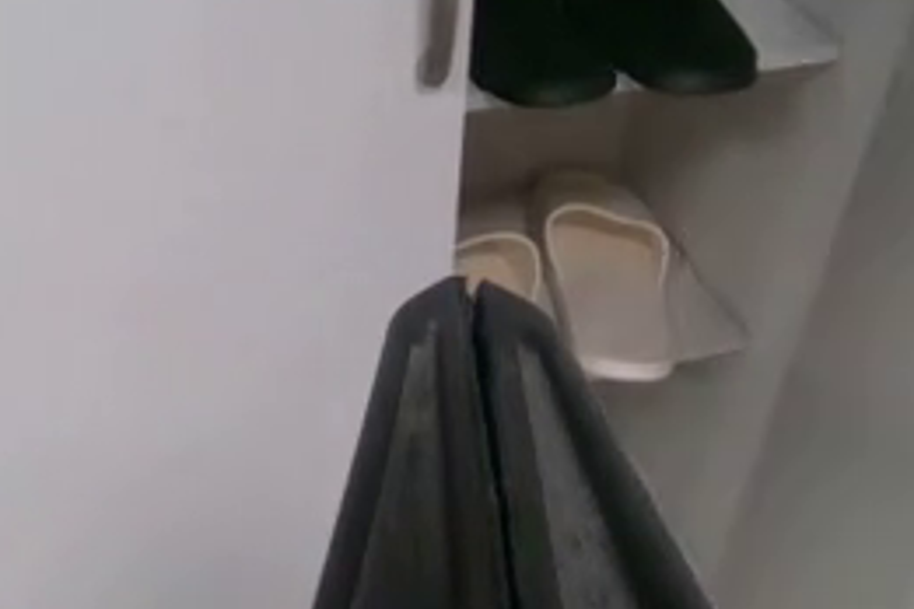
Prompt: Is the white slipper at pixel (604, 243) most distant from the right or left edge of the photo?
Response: left

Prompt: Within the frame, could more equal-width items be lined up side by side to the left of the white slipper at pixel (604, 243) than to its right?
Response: yes

